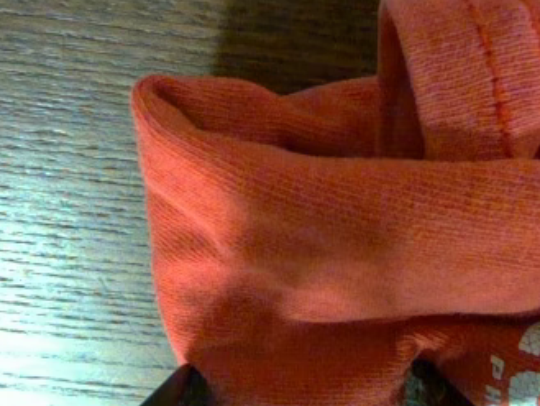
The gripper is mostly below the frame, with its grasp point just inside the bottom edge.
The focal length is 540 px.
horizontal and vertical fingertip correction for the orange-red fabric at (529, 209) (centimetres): 2.9 right, 4.1 up
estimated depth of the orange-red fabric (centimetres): 6.8
